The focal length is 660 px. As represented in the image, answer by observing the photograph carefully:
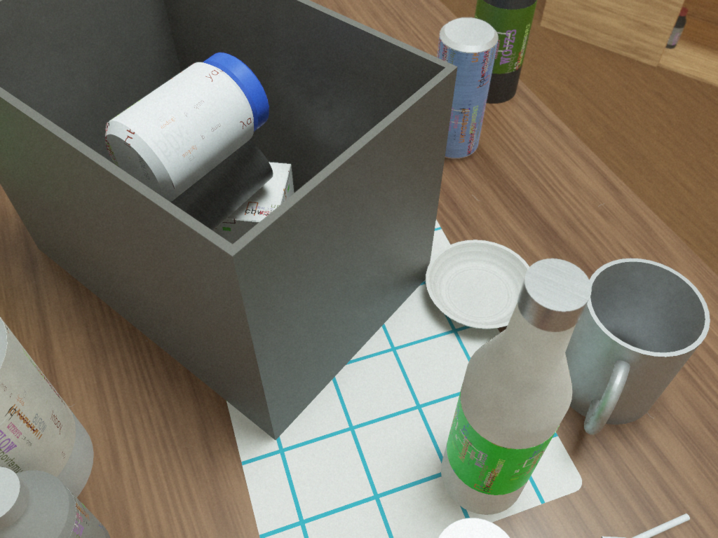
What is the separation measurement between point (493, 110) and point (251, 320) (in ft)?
1.54

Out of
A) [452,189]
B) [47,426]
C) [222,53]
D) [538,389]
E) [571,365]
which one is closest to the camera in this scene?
[538,389]

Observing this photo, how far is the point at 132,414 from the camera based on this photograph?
512 millimetres

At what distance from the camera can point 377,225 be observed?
1.471ft

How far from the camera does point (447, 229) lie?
2.069ft

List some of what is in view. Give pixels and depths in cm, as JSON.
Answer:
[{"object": "bottle", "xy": [515, 392], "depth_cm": 34.4}, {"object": "bowl", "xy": [476, 282], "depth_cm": 58.6}]

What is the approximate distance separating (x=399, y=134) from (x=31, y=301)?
1.220ft

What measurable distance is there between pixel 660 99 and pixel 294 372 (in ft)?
6.12

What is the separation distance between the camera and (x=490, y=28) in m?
0.60

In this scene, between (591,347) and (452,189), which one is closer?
(591,347)

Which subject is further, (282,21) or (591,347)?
(282,21)

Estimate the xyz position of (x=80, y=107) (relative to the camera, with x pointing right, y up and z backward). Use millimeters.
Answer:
(-238, 138, -566)

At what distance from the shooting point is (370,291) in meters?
0.50

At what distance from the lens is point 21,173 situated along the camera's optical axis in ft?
1.58

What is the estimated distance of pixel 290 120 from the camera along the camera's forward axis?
0.57 metres

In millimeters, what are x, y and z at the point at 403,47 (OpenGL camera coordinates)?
(29, 145, -435)

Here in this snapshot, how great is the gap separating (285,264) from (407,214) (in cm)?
13.9

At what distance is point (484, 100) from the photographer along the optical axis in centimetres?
64.0
